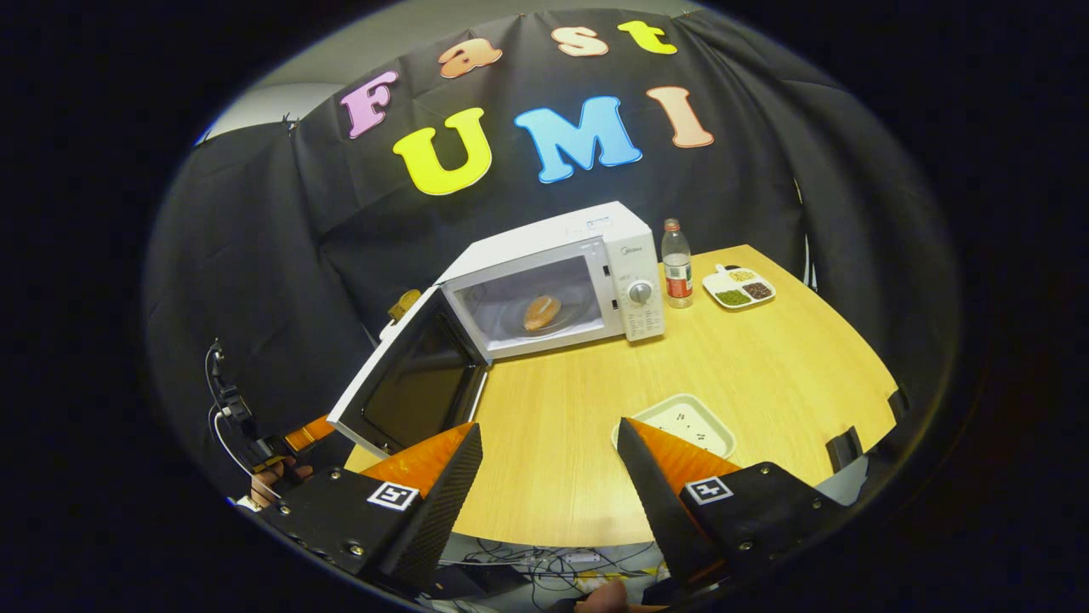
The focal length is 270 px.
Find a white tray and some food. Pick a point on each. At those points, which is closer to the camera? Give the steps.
White tray: pixel (676, 421), depth: about 34.9 cm
Food: pixel (540, 312), depth: about 63.3 cm
Comparison: 34.9 < 63.3
Closer: white tray
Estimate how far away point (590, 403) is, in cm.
44.1
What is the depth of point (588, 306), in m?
0.62
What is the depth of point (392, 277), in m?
0.87
